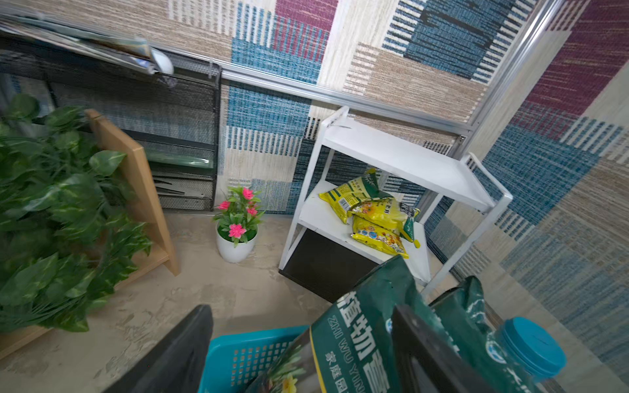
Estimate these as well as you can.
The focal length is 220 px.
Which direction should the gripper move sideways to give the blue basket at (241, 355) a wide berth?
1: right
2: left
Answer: 1: right
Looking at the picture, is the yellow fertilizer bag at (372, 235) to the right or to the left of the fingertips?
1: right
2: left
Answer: 1: right
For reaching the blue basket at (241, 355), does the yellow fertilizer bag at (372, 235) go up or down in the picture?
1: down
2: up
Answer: 1: down
